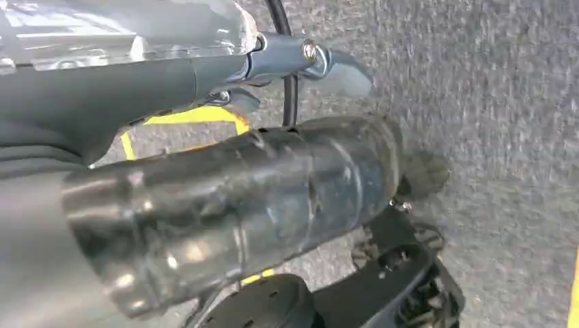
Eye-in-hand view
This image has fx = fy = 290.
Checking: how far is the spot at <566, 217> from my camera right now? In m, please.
0.588

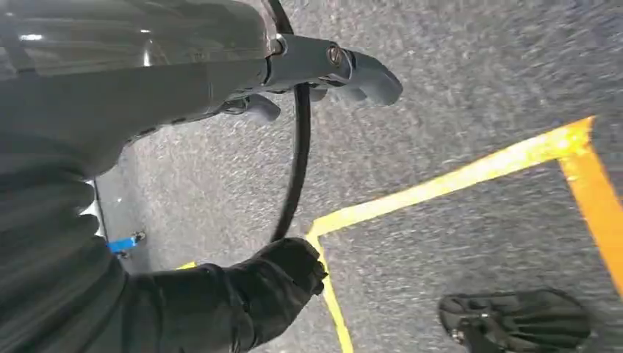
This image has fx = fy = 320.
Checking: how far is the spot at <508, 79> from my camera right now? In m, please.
0.533

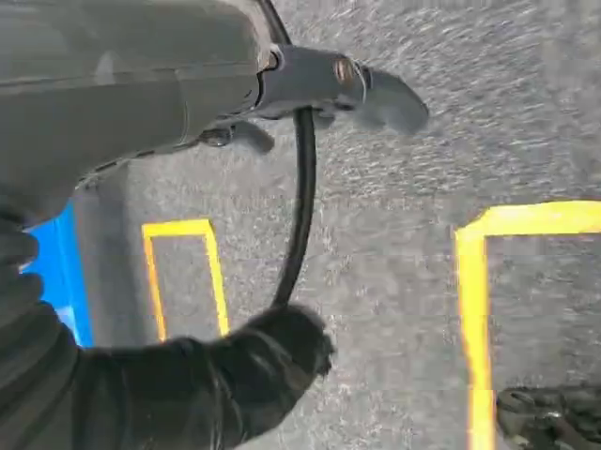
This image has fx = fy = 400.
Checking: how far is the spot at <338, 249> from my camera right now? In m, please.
0.812

